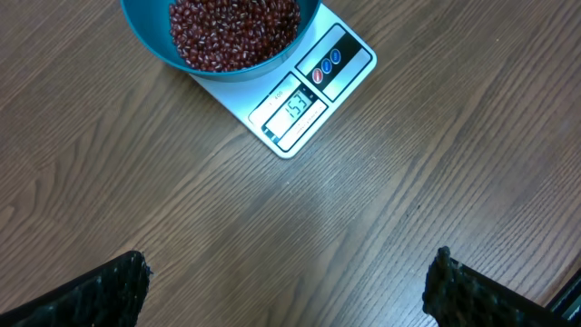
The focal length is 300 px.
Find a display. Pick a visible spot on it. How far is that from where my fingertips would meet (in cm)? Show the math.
Where the fingertips would meet: at (289, 268), depth: about 9.5 cm
Display: at (297, 104), depth: about 31.2 cm
Ahead = object depth - fingertip depth = 31.2 - 9.5 = 21.7 cm
Right of the fingertips: about 0.6 cm
Down from the fingertips: about -9.7 cm
Total distance = sqrt(ahead^2 + right^2 + down^2) = sqrt(21.7^2 + 0.6^2 + (-9.7)^2) = 23.8 cm
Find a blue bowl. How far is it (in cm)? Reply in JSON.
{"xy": [152, 23], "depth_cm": 26.3}
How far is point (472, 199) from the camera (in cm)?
31.9
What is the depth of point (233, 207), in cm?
32.1
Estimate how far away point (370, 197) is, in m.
0.321
